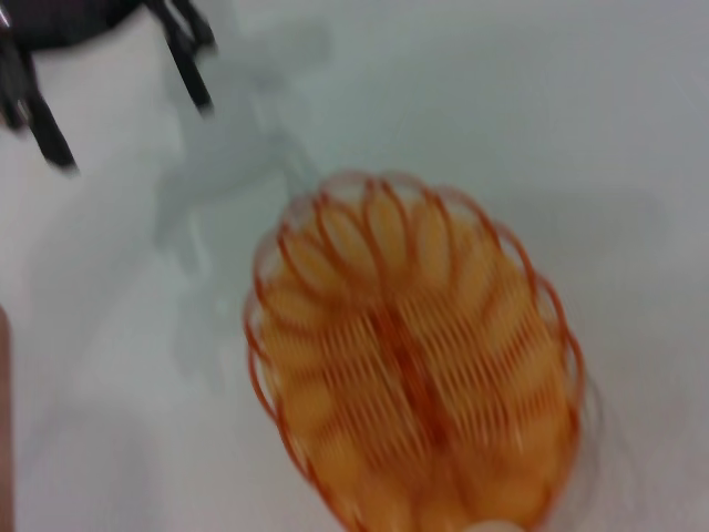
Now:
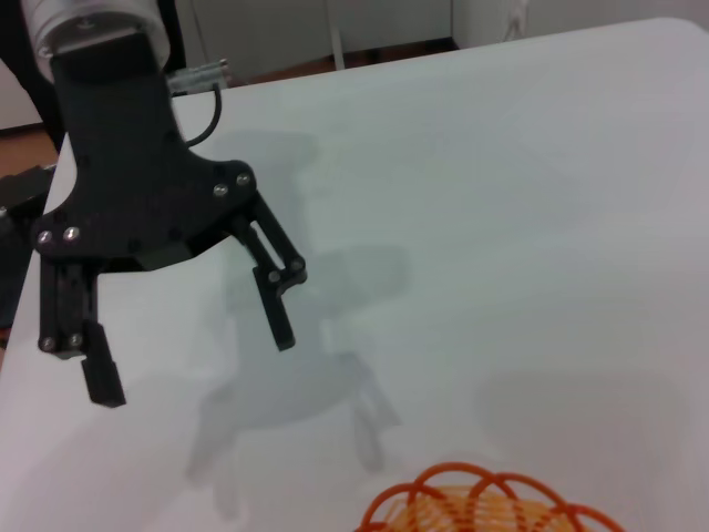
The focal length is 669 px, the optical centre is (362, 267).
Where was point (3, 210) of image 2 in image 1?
out of view
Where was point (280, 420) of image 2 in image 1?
[220, 186]
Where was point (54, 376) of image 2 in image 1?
[20, 176]
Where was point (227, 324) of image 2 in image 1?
[164, 116]
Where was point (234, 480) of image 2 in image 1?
[188, 234]
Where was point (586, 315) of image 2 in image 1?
[477, 69]
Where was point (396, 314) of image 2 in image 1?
[312, 90]
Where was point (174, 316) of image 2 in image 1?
[116, 115]
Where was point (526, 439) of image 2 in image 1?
[423, 174]
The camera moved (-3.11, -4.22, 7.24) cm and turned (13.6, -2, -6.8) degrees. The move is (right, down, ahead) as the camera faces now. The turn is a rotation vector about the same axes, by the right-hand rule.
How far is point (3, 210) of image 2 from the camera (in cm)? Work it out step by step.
Match in image 1: out of view, so can't triangulate
Depth by eye ~ 155.7 cm
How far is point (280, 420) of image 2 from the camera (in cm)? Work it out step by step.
Match in image 1: (220, 186)
Lens distortion: small
Corrected for the turn = (220, 186) rotated by (-13.6, 2, 6.8) degrees = (246, 330)
Shift in y = 330 - 420 = -90 px
Pixels from centre = 330 - 267 = 63 px
Depth = (focal length * move down - pixels from centre * move ahead) / shift = (669 * (-4.22) - 63 * 7.24) / (-90) = (-2823.18 - 456.12) / (-90) = -3279.3 / (-90) = 36.4 cm
